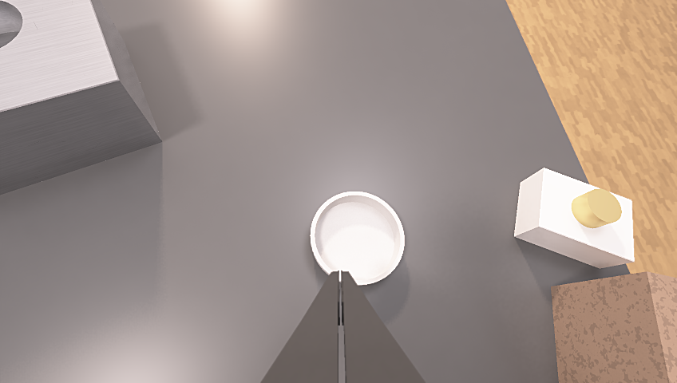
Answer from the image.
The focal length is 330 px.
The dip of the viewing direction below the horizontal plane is 66°.
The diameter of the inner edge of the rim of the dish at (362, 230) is 53 mm.
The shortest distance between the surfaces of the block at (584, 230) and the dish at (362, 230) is 85 mm.
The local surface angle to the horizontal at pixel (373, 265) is 0°.
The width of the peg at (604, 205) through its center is 22 mm.
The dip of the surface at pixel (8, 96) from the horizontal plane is 0°.
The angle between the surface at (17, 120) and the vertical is 0°.
